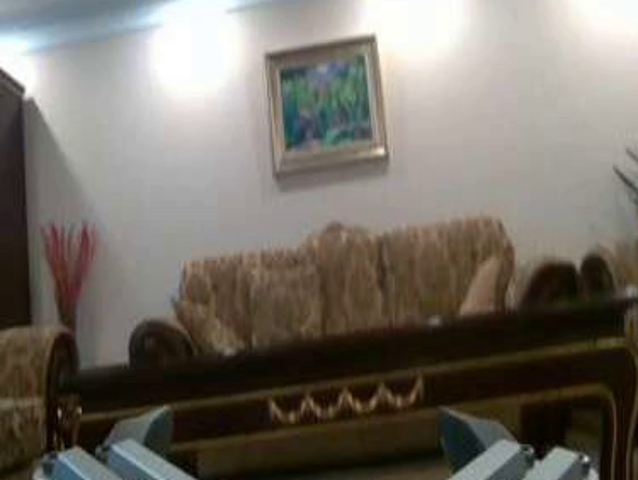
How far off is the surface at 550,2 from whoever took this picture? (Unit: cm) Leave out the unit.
387
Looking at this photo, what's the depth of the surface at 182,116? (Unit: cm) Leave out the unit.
384
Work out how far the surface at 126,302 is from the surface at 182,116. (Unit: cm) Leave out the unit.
105
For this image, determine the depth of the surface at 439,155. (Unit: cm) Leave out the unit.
378
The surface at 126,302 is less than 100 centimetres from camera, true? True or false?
False.
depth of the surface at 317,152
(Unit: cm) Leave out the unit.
380
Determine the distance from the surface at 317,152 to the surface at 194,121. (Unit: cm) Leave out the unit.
88
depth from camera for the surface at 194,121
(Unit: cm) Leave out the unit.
384
